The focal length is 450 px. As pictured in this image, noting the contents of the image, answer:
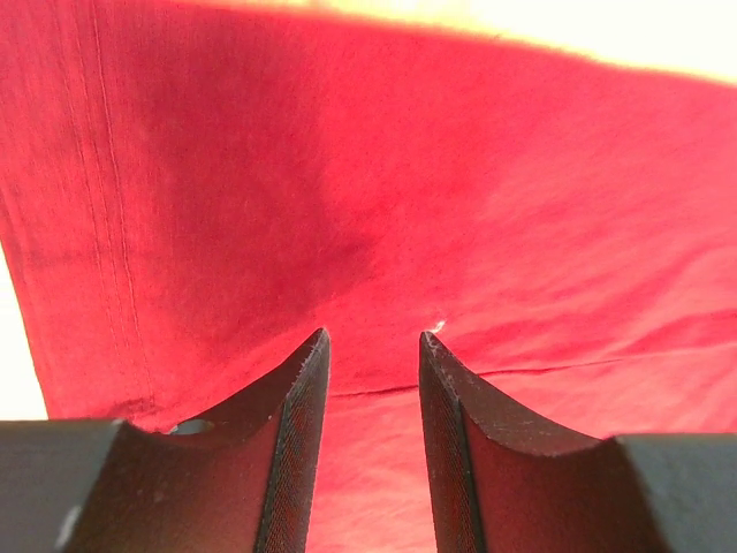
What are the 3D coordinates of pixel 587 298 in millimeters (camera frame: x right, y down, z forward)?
(96, 9, 203)

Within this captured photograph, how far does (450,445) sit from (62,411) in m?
0.137

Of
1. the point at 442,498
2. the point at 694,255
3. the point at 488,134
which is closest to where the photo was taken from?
the point at 442,498

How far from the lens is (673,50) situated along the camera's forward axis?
15.4cm

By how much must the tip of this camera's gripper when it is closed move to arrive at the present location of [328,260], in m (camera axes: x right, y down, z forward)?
(-0.015, -0.027, 0.004)

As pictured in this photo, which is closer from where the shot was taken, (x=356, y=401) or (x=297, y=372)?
(x=297, y=372)

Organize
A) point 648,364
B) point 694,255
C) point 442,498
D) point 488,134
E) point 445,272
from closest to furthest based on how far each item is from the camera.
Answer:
point 442,498, point 488,134, point 445,272, point 694,255, point 648,364

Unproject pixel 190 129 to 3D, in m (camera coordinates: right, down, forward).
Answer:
(-0.050, -0.040, 0.120)

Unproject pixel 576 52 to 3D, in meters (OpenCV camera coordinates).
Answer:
(0.065, -0.073, 0.144)

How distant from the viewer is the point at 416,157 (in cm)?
14.4

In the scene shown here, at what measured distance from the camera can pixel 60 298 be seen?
0.131m

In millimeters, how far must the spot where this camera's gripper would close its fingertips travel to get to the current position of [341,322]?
22

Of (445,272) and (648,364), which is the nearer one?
(445,272)

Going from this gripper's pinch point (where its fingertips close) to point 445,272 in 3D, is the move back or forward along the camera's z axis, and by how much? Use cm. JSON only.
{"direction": "forward", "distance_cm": 2.2}

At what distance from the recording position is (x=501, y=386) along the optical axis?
21.5 centimetres

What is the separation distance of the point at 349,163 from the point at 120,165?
6.3 cm

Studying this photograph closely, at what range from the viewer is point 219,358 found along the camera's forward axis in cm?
15.8

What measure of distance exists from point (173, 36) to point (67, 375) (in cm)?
10.8

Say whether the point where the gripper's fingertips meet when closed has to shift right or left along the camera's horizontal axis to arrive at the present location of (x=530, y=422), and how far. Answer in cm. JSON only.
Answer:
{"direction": "right", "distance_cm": 2.8}

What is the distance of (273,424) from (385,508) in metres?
0.190

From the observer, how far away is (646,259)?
0.668 ft

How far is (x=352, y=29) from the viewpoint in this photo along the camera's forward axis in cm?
12.0

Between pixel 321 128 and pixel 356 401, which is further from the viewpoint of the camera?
pixel 356 401

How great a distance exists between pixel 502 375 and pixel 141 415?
6.02 inches

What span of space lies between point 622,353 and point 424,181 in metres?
0.157

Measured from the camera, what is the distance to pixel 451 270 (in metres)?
0.171

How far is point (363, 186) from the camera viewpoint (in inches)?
5.65
